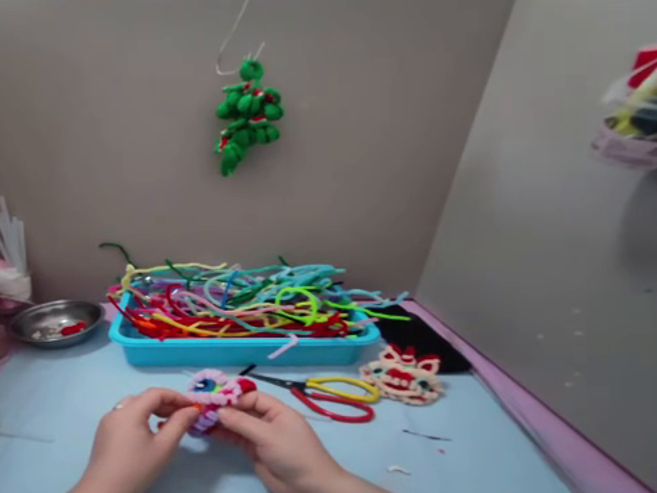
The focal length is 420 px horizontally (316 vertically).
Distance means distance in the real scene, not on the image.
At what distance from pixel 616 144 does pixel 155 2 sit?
532 mm

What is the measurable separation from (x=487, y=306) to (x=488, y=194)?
209mm

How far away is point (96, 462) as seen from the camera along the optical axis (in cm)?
27.3

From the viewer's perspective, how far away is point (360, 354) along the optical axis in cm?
64.0

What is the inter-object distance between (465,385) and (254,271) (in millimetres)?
362

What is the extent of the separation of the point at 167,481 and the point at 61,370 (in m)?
0.267

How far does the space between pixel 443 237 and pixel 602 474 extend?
0.452 m

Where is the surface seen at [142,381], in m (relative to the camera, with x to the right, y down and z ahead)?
(-0.239, 0.239, 0.505)

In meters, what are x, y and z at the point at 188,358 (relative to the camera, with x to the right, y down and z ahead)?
(-0.188, 0.207, 0.550)

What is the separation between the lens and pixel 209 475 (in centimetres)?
37.3

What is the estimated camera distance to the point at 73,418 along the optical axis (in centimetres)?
39.7

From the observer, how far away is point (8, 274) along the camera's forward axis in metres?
0.550

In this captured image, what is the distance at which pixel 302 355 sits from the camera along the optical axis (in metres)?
0.601

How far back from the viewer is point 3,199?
55.8 centimetres

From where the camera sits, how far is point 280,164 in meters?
0.715

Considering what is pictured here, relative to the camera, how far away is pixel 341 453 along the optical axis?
440mm

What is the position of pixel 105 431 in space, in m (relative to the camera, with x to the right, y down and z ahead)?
(-0.175, 0.202, 0.295)

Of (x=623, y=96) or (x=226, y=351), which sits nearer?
(x=623, y=96)

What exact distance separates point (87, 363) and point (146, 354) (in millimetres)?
96
